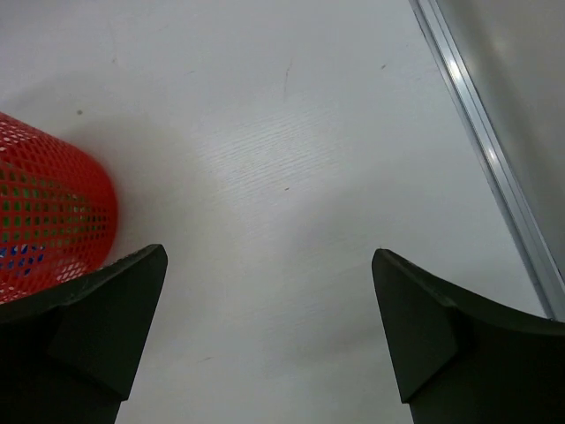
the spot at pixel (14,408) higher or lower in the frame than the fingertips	Lower
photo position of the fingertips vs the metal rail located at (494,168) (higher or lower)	Lower
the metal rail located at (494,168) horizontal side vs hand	Right
